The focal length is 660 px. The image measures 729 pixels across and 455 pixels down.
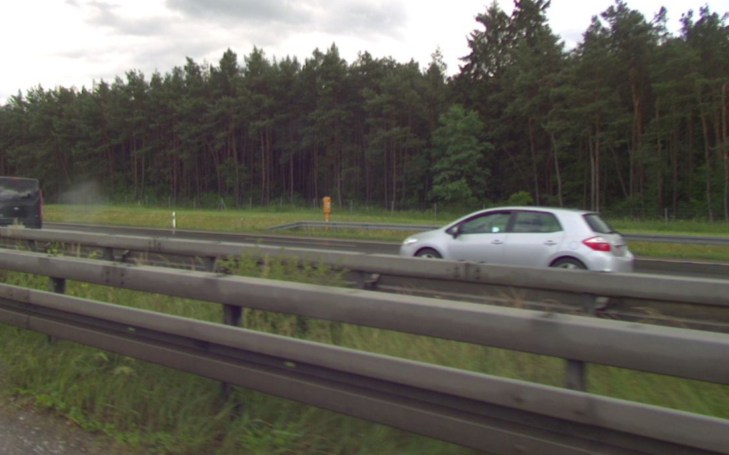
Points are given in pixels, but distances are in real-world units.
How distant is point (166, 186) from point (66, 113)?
1460cm

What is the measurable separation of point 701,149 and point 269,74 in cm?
3347

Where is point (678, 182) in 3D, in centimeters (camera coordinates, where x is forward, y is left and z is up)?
(4911, -2108, 314)

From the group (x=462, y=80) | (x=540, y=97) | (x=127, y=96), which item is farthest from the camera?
(x=127, y=96)

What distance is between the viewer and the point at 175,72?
67393mm

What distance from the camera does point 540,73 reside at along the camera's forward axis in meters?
55.2

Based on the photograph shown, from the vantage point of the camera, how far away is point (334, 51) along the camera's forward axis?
59759mm

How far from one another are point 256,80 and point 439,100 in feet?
57.3

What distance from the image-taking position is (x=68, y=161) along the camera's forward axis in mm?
74368

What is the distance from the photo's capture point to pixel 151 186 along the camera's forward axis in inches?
2643

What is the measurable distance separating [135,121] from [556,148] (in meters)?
41.0

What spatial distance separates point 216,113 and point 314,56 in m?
10.5

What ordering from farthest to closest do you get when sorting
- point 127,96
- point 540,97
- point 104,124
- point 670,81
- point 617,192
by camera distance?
point 104,124 → point 127,96 → point 617,192 → point 540,97 → point 670,81

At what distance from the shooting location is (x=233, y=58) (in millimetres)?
65944

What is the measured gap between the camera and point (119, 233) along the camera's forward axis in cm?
817

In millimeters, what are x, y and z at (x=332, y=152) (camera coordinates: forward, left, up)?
(55837, 2764, 6163)

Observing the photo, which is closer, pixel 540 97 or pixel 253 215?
pixel 540 97

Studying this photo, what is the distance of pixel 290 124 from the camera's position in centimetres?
6029

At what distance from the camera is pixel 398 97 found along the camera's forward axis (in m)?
52.2

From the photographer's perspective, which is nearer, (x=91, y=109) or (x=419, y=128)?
(x=419, y=128)

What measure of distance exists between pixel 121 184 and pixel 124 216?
236ft

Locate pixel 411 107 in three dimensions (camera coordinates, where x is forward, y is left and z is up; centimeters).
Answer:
(5123, -345, 894)

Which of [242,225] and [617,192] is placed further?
[617,192]
